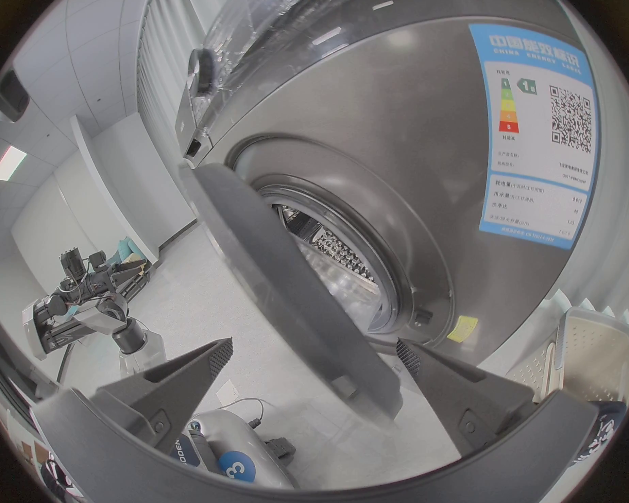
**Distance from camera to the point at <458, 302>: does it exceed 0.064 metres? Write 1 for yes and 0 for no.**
1

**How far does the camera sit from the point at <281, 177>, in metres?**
About 0.184 metres.

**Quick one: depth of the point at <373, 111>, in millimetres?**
About 78 millimetres.

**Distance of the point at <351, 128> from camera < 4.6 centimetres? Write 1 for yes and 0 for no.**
0

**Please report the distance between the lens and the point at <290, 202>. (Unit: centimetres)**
About 20.2 centimetres.

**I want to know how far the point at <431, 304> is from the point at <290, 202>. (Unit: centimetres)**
About 18.8 centimetres.

